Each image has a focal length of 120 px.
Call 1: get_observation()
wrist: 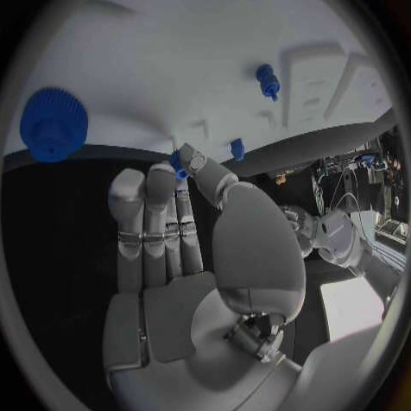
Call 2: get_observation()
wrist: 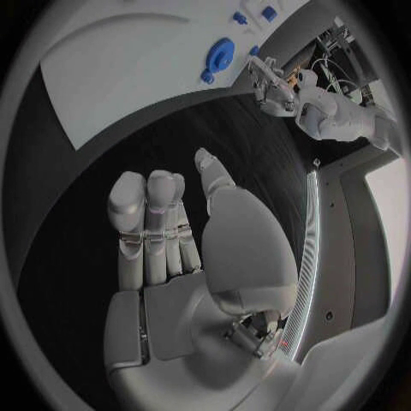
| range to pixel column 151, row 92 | 13.9 cm |
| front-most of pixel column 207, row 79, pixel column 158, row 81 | Pixel column 158, row 81 |
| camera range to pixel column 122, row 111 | 12.4 cm |
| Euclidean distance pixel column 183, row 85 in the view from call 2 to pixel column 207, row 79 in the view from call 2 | 5.0 cm |
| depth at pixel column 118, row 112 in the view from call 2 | 12.2 cm |
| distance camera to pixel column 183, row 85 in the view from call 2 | 17.4 cm |
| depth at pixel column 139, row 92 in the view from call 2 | 12.3 cm |
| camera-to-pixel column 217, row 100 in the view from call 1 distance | 8.9 cm |
